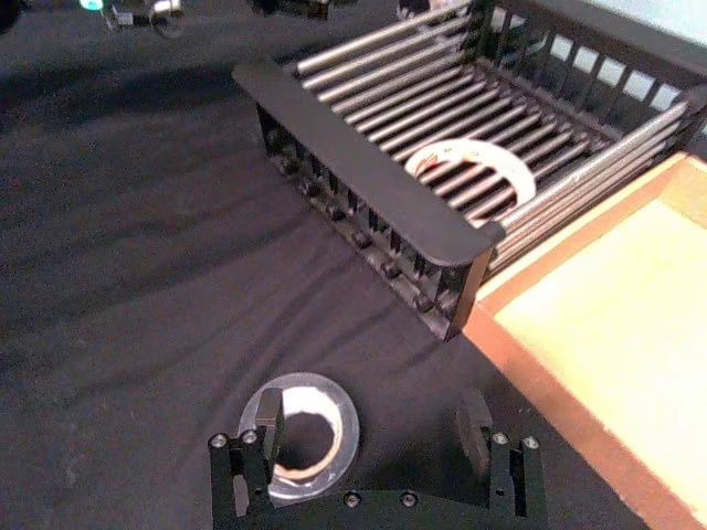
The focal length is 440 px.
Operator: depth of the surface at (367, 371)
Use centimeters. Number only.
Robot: 25.2
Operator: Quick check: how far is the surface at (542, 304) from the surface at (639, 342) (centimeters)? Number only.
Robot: 5.7
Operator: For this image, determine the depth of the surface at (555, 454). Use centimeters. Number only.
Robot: 22.1
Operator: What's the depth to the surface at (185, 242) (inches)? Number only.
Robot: 12.5
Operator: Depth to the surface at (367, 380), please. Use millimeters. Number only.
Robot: 249
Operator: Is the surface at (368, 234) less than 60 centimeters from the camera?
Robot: yes
